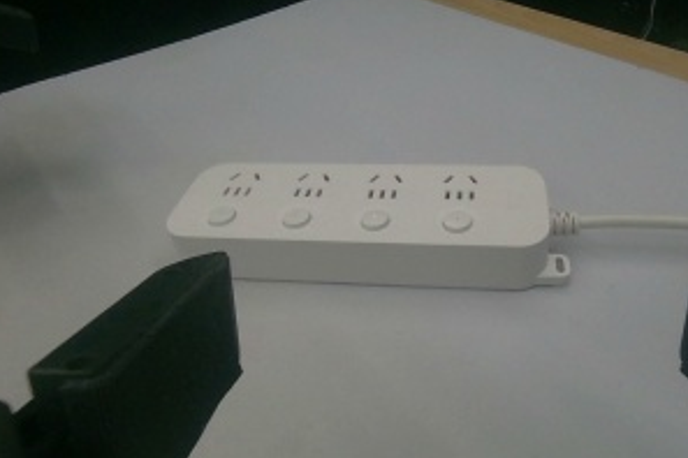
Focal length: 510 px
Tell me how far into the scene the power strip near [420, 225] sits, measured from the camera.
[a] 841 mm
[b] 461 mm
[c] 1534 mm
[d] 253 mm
[d] 253 mm
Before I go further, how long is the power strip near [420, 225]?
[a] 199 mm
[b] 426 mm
[a] 199 mm
